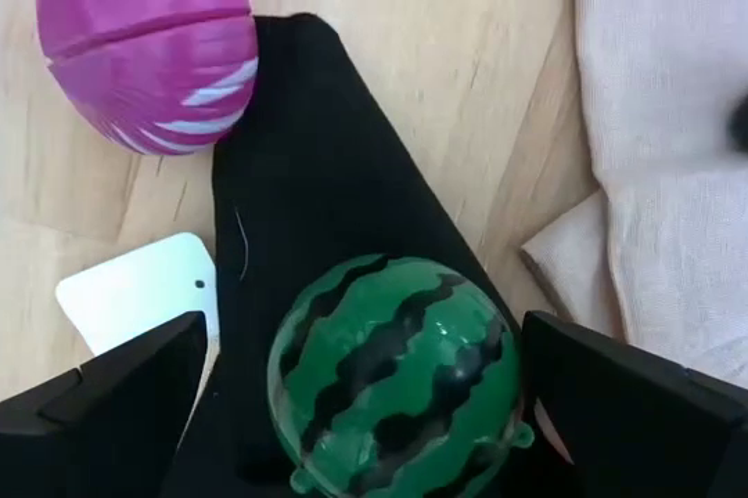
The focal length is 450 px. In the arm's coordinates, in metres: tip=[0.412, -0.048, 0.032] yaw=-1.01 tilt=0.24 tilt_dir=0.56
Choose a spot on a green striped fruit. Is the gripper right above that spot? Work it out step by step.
Green striped fruit: pixel (395, 364)
Going straight down, the gripper lands at: (372, 329)
Error right in the picture ≈ 0.002 m
Error up in the picture ≈ 0.000 m
Picture right, in the arm's axes = (cos(yaw), sin(yaw)) = (cos(-1.01), sin(-1.01)) = (0.532, -0.847)
Picture up, in the arm's axes = (-sin(yaw), cos(yaw)) = (0.847, 0.532)
Move = error right * picture right + error up * picture up = 0.002 * (0.532, -0.847) + 0.000 * (0.847, 0.532) = (0.001, -0.002) m
New position = tip + move = (0.412, -0.048) + (0.001, -0.002) = (0.413, -0.050) m
Distance to move = sqrt(0.001^2 + (-0.002)^2) = 0.002 m
Lined up (within 0.02 m)? 0.002 < 0.02, so yes
